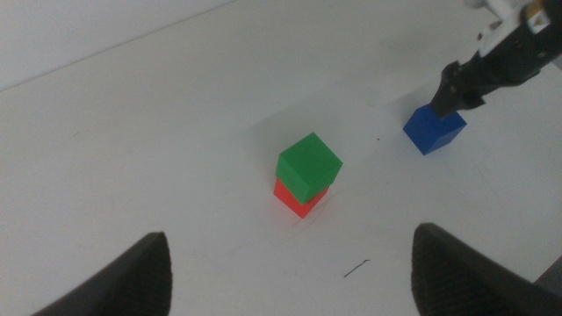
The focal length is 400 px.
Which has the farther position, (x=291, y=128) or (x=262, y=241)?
(x=291, y=128)

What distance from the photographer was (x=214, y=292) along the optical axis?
0.44m

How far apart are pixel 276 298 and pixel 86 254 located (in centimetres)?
22.2

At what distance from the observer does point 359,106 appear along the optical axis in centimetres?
60.7

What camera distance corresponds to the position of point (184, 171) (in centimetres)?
52.0

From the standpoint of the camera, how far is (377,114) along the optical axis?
1.969 feet

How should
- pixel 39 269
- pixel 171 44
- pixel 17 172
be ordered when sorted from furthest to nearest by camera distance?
pixel 171 44
pixel 17 172
pixel 39 269

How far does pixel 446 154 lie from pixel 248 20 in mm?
390

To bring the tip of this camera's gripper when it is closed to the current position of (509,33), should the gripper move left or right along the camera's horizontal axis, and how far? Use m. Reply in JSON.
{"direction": "right", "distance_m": 0.211}

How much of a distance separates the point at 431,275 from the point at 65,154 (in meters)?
0.53

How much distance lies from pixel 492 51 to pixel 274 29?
1.241 ft

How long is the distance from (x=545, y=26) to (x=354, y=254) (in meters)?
0.30

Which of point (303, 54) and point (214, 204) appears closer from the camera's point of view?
point (214, 204)

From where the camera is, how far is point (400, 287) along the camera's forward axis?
46.5cm

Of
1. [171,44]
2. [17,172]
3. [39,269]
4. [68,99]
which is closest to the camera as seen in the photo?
[39,269]

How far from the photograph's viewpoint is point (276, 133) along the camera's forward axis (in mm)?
565

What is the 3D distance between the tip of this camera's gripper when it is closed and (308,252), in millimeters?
367

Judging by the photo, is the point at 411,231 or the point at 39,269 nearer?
the point at 39,269

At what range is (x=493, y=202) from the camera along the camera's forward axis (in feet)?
1.76

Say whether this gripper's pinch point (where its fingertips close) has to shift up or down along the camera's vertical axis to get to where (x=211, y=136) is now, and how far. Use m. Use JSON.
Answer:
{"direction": "up", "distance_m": 0.061}

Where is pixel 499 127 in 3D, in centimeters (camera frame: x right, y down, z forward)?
(33.1, -4.6, 60.6)

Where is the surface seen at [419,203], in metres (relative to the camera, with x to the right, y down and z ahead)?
(0.183, 0.059, 0.526)

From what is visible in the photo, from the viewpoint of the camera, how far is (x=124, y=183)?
506 mm

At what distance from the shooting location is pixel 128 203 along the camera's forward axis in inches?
19.39

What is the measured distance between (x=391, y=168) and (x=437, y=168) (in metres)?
0.07

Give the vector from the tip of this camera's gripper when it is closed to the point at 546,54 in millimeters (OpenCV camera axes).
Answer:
(232, -123, 235)

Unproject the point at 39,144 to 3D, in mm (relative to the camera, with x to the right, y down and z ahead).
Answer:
(-318, -18, 526)
